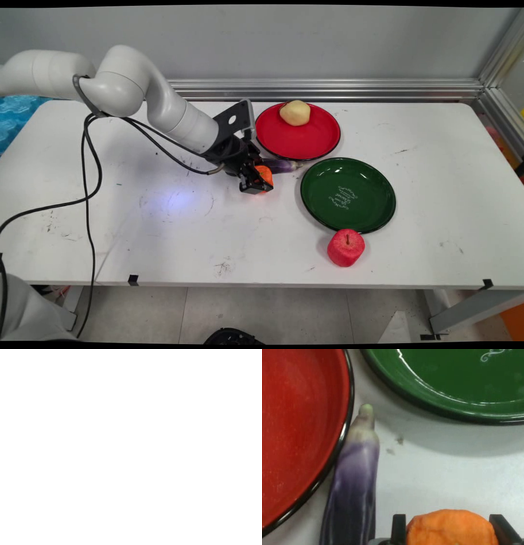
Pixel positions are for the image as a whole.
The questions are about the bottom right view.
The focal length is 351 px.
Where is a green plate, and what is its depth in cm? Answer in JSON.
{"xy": [477, 382], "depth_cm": 27.5}
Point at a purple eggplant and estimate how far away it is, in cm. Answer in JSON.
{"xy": [351, 486], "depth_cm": 22.5}
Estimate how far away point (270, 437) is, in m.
0.276
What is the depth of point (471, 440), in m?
0.261
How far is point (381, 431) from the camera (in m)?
0.270
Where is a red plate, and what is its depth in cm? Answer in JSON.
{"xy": [267, 433], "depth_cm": 27.7}
